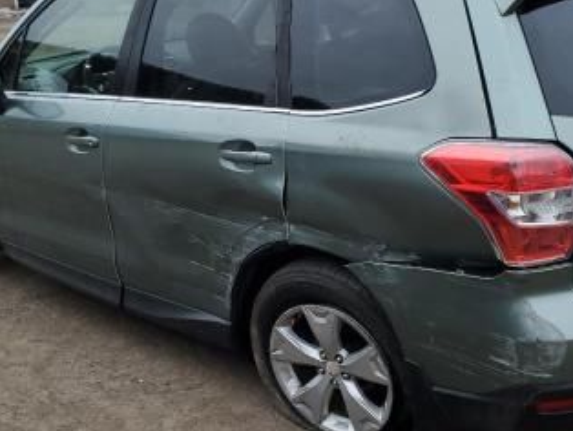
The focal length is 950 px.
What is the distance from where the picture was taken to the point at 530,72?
2644 millimetres

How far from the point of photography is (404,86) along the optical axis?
9.24 ft

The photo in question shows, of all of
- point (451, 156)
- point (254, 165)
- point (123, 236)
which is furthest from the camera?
point (123, 236)

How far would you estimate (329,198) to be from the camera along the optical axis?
9.67 feet

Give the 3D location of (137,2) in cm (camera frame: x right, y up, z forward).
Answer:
(-59, 85, 378)

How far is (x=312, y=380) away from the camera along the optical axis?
3.35 metres

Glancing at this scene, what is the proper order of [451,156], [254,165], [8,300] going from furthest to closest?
[8,300], [254,165], [451,156]

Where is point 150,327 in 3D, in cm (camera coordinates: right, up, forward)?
(-63, -52, 446)

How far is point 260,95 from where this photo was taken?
10.6ft

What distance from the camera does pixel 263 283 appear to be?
3.38m

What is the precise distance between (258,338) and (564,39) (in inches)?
58.9

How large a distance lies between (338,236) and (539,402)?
2.56ft

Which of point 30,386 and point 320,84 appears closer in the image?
point 320,84

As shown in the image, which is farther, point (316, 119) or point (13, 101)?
point (13, 101)

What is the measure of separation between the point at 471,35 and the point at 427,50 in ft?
0.47

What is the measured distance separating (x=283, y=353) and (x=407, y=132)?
1.02m

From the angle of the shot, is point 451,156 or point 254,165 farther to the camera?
point 254,165

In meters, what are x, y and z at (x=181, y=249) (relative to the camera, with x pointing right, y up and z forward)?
(-0.39, -0.13, 3.58)

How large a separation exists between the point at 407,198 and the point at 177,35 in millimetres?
1323

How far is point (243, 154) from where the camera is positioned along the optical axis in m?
3.20

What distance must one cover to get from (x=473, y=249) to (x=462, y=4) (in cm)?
71

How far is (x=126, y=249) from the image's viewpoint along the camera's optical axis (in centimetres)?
385

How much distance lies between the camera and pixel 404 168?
2730 mm
